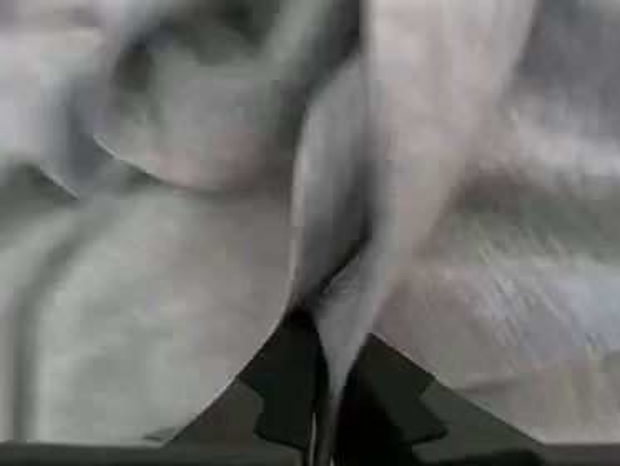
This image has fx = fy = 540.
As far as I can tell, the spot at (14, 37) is 6 inches from the camera.
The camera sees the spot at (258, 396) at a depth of 3 inches.
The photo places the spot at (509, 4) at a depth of 5 inches.
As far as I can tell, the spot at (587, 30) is 5 inches from the camera.
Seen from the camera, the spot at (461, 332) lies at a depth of 5 inches.
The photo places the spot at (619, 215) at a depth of 5 inches.
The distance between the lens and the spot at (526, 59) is 5 inches.
